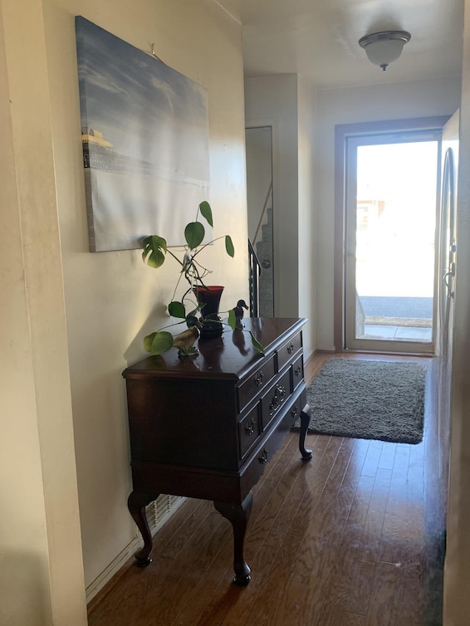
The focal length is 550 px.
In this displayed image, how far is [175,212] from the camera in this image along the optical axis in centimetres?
238

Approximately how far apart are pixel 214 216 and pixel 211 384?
120 cm

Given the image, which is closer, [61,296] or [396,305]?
[61,296]

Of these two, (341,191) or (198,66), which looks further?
(341,191)

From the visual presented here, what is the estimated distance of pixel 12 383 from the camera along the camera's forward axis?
1244mm

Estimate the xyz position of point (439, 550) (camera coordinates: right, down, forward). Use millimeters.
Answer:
(804, 934, 2145)

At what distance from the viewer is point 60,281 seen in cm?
130

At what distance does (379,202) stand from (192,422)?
3.71m

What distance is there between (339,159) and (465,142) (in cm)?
393

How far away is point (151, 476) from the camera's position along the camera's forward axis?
81.9 inches

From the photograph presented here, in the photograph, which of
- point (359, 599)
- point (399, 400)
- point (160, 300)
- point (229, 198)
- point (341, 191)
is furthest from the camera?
point (341, 191)

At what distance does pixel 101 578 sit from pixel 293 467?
4.01ft

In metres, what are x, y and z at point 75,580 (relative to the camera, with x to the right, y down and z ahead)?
(-0.40, 0.67, 1.40)

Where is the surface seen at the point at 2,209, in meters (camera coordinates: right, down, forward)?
(-0.50, -0.22, 1.18)

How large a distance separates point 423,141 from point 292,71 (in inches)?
55.3

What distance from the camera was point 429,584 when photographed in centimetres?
196

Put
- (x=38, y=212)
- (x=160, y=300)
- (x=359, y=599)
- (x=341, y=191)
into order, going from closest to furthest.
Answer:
(x=38, y=212) < (x=359, y=599) < (x=160, y=300) < (x=341, y=191)

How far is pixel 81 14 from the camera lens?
1.79 metres

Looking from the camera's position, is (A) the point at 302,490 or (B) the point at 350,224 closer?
(A) the point at 302,490

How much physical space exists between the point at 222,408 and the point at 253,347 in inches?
14.2

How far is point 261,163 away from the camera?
15.1 ft

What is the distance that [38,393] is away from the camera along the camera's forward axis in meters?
1.24

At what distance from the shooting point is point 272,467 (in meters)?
2.95
